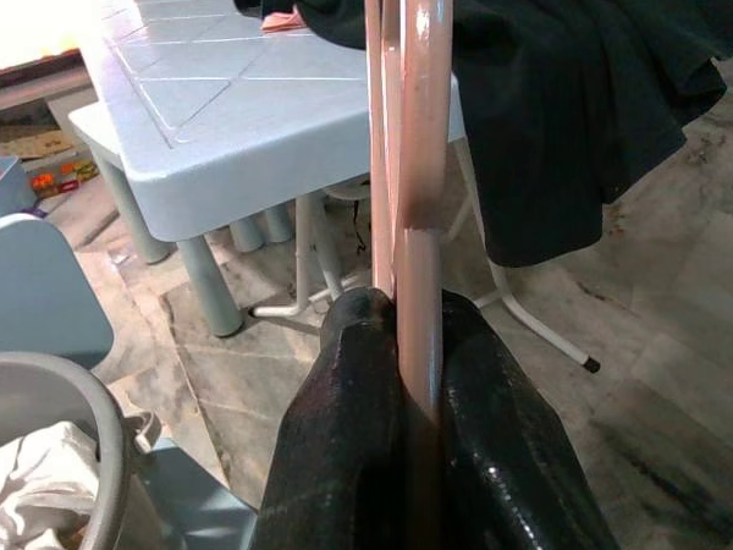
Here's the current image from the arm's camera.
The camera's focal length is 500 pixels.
Q: Tell me how far into the scene the spot at (257, 348) sits, measured from the camera. Report lengths in centimeters.
A: 114.2
Q: Need depth of the spot at (105, 445) from the camera. Report lengths in centimeters.
A: 33.9
Q: How much farther from the camera is the spot at (456, 111) than the spot at (422, 449)? Report lengths in centimeters.
A: 27.5
Q: Report the depth value at the spot at (189, 273). Report lengths in centimeters.
A: 107.4
Q: How much is the distance from the spot at (105, 445) to the spot at (189, 273)? Report lengths in centimeters.
A: 77.2
Q: What's the z-distance of the spot at (133, 367) from the camera? Report lengths in centimeters.
A: 114.6
Q: More than 180cm between the camera and the spot at (236, 419)?
A: no
